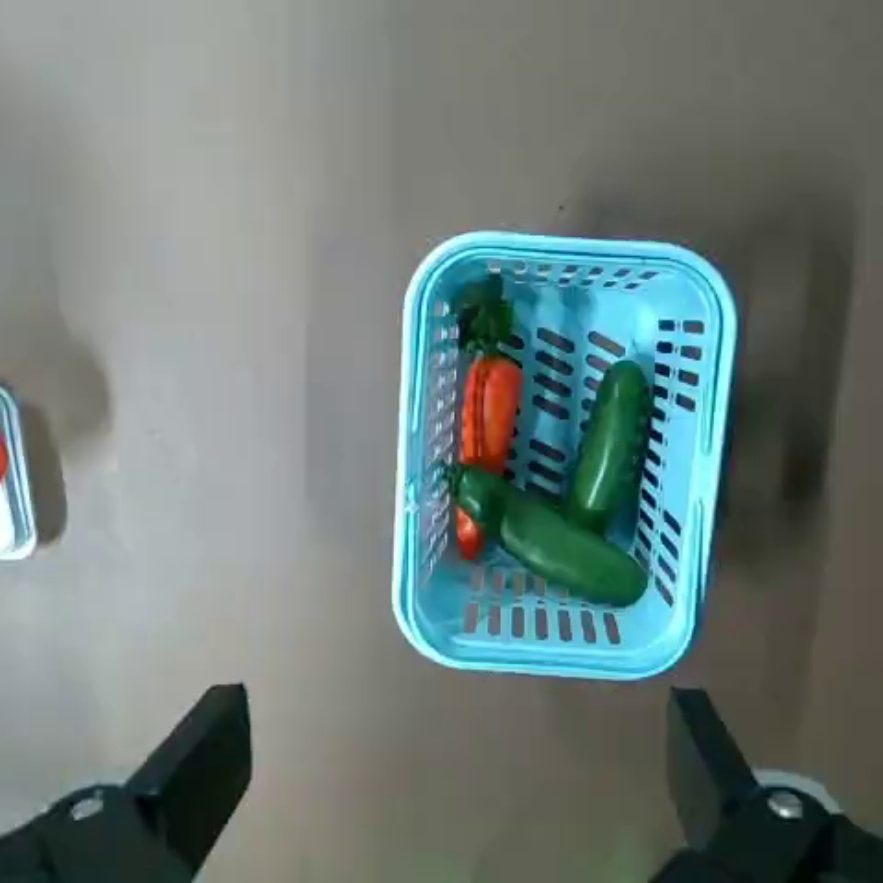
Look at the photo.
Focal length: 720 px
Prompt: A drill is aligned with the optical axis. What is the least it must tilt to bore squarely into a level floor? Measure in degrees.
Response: 12

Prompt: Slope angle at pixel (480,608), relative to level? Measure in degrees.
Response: 86

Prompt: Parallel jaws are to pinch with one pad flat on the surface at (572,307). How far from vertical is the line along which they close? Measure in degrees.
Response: 4

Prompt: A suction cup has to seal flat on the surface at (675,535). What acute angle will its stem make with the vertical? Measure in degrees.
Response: 86

